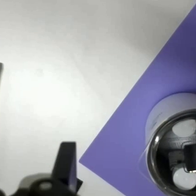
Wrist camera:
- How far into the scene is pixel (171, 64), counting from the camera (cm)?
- 36.4 centimetres.
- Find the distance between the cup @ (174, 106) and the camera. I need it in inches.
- Depth: 12.0 inches.
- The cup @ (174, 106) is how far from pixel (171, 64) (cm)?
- Around 7.3 centimetres, point to point.
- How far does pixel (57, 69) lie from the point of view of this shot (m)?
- Around 0.381 metres.
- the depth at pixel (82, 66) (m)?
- 0.377 metres from the camera.
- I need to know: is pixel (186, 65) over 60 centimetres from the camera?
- No
